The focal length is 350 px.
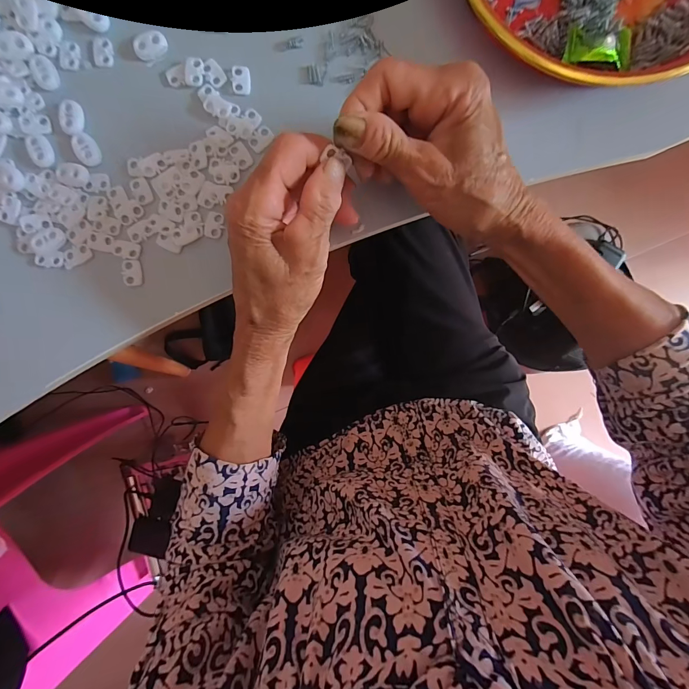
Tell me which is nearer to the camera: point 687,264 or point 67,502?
point 67,502

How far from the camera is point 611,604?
0.160m

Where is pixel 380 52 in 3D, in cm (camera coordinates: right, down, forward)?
(2.5, -20.3, 24.2)

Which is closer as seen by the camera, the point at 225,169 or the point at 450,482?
the point at 225,169

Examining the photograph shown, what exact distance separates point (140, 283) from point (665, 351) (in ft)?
1.144

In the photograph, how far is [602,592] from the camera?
0.544ft

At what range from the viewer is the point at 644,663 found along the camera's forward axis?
0.441 feet

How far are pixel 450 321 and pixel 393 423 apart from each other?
0.458ft

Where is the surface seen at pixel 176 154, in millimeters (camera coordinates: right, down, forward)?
(-117, -132, 242)

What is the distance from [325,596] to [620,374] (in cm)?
23.8

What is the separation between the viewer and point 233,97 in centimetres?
24.1

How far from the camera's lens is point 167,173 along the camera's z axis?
242 mm

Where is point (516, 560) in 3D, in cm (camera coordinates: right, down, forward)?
(9.4, 11.8, 19.1)

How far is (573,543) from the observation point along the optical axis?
20.0 cm

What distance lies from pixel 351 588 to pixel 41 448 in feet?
2.591

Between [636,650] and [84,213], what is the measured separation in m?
0.379

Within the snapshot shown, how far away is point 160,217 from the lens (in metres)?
0.244

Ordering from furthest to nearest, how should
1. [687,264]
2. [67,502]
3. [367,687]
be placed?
[687,264] → [67,502] → [367,687]

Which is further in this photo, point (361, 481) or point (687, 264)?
point (687, 264)

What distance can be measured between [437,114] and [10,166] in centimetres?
27.9

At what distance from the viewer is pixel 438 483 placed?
0.917ft

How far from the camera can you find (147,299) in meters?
0.253

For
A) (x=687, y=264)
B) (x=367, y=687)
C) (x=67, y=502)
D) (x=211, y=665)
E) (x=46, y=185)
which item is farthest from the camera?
(x=687, y=264)
